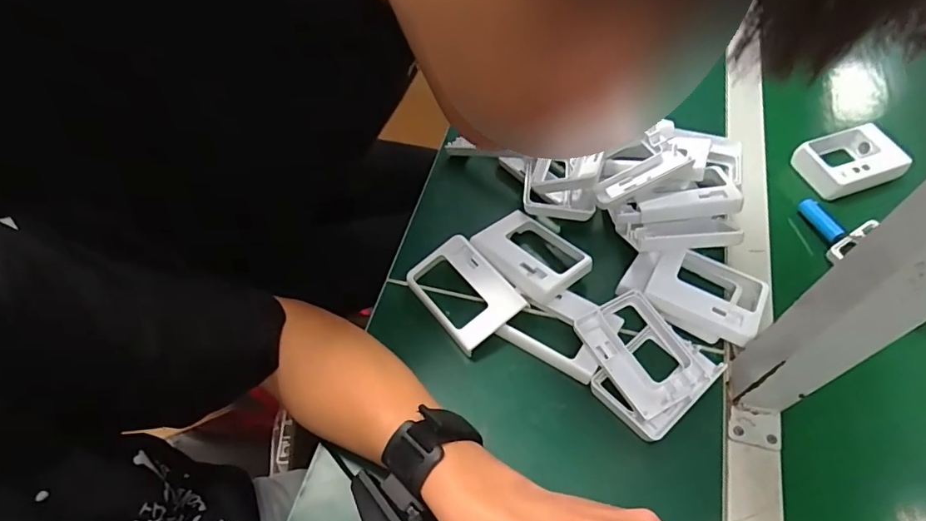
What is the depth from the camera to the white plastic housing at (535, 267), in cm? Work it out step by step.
Edge pixels: (500, 219), (568, 288)
Actual span across the line of sight ~ 8.6 cm
Span in the image = sqrt((568 - 500)**2 + (288 - 219)**2) = 97 px
Focal length ~ 500 px
Depth = focal length * actual span / span in the image = 500 * 8.6 / 97 = 44.3 cm
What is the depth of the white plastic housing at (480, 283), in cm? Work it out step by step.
Edge pixels: (429, 254), (498, 331)
Actual span across the line of sight ~ 8.7 cm
Span in the image = sqrt((498 - 429)**2 + (331 - 254)**2) = 103 px
Depth = focal length * actual span / span in the image = 500 * 8.7 / 103 = 42.2 cm
